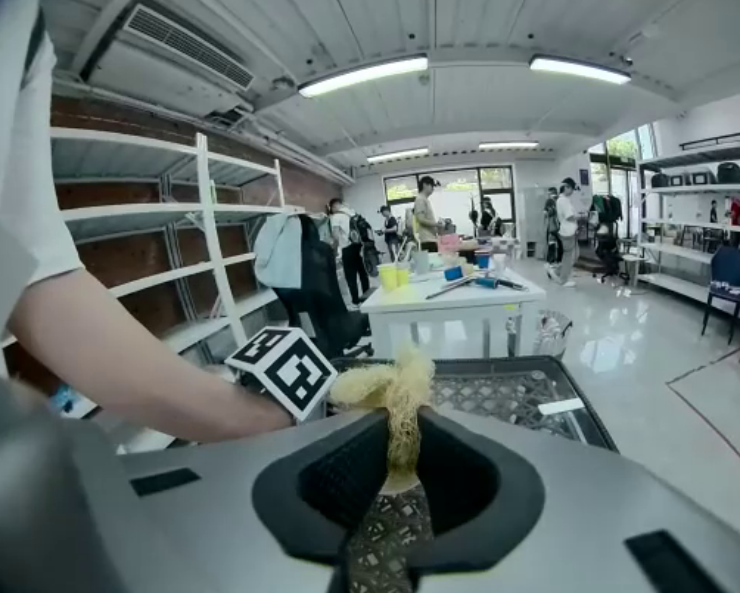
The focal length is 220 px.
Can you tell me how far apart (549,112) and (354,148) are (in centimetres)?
333.8

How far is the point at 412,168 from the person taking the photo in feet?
14.291

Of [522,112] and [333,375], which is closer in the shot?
[333,375]

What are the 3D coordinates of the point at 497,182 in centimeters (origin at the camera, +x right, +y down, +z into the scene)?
(269.3, -251.9, 400.8)

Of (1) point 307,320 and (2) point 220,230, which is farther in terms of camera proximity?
(2) point 220,230

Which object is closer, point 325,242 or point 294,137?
point 325,242

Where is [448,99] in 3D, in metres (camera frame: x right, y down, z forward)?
(1.005, -2.794, 2.388)

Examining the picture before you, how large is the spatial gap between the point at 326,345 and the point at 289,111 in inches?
123.88

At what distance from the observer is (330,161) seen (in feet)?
13.902

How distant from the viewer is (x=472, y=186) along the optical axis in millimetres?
4171

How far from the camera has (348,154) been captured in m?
4.097

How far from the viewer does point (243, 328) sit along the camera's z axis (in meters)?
2.358

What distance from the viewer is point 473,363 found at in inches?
19.82

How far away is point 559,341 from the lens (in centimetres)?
91.7

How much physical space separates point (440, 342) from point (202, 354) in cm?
219.6

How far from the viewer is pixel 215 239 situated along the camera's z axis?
1506 mm

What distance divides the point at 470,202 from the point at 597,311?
3427 millimetres
